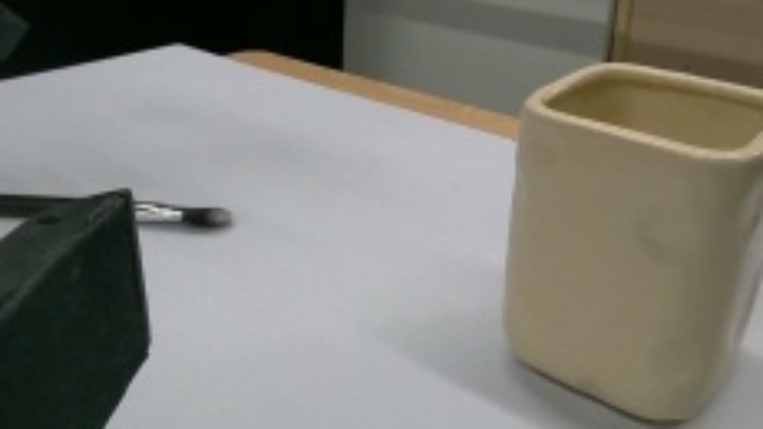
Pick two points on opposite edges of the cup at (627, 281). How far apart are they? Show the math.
Physical size ≈ 12.8 cm
Edge pixels: (604, 400), (670, 70)
Size in the image = √((670 - 604)² + (400 - 70)²) = 337 px
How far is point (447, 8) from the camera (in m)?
1.75
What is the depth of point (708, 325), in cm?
23.1
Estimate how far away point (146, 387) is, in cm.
26.5
